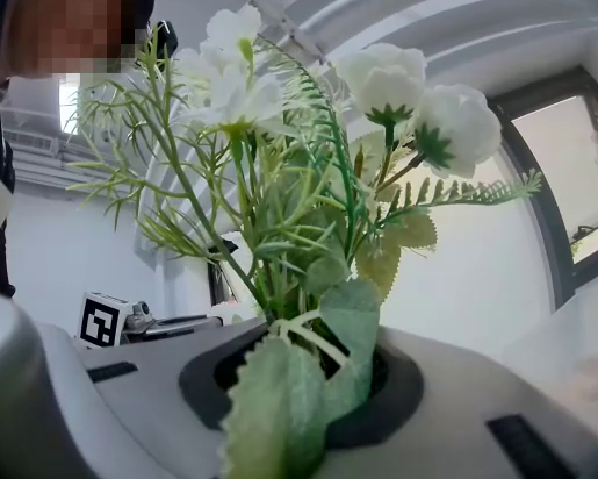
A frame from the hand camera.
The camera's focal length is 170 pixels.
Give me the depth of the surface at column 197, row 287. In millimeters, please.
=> 1629 millimeters, roughly.
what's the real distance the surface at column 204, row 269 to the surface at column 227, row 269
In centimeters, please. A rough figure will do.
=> approx 24 centimeters
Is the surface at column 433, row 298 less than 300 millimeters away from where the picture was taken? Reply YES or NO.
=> NO.
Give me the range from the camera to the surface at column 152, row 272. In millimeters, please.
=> It's roughly 1805 millimeters from the lens.
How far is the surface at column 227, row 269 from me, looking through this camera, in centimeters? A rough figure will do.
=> About 175 centimeters.
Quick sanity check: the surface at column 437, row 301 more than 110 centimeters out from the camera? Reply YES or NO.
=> NO.
